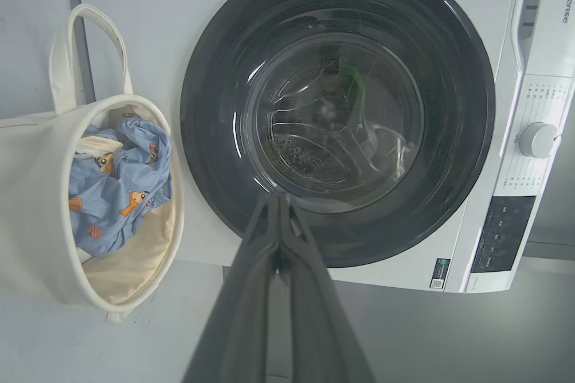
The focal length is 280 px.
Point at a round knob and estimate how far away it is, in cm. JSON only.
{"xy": [538, 140], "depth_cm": 44.1}
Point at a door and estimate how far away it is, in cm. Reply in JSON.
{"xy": [339, 239], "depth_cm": 51.0}
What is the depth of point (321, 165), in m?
0.525
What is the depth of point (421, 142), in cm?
46.2
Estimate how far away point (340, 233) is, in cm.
50.8
